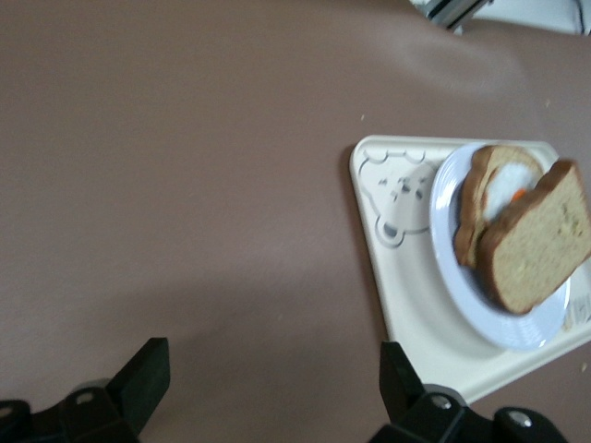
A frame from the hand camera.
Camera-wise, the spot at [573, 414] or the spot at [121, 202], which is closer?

the spot at [121, 202]

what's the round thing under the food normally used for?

it's a plate, normally used for serving and eating food.

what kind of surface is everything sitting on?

it's all on a smooth, plain brown surface, like a tabletop.

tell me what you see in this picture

two slices of bread with a white and orange filling sit on a pale plate on a white tray with a cartoon animal face, with black gripper fingers at the bottom of the view.

